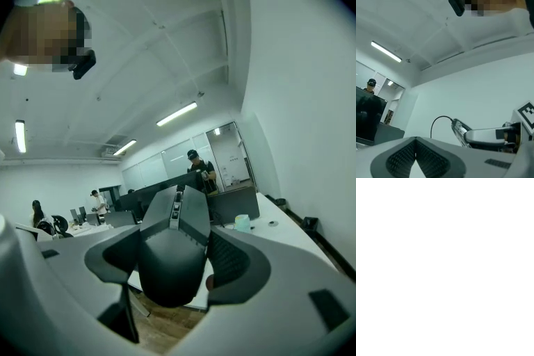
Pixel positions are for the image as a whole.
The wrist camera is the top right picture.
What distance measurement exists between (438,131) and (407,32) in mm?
3038

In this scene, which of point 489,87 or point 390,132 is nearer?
point 390,132

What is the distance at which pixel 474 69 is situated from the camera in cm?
171.4

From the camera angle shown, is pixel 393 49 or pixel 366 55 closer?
pixel 366 55

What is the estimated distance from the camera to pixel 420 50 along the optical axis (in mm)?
2760

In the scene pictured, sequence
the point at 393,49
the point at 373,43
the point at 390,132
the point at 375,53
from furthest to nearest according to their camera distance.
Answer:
the point at 393,49 → the point at 375,53 → the point at 373,43 → the point at 390,132

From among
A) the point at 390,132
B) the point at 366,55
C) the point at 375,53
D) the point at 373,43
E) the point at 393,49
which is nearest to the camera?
the point at 390,132

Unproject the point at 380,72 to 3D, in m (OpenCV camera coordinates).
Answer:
(-2.366, -0.734, 2.301)

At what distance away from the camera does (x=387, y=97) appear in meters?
2.523

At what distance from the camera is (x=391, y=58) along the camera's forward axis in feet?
8.999

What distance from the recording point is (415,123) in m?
1.872

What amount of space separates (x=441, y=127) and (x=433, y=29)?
2.582m

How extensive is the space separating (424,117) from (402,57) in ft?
8.968

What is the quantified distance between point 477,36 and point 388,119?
4.176m

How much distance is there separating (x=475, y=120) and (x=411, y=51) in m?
3.133

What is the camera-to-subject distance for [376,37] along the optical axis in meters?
2.088

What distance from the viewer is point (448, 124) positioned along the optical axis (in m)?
1.379

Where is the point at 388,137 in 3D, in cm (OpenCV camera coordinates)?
(-48.9, 45.4, 50.0)

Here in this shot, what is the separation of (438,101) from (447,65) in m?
1.465

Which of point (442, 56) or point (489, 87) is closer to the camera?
point (489, 87)

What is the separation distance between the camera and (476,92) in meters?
1.429

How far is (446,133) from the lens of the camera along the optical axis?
1300 millimetres

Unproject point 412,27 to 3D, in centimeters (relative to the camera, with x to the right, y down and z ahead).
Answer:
(-84.9, -196.9, 203.1)
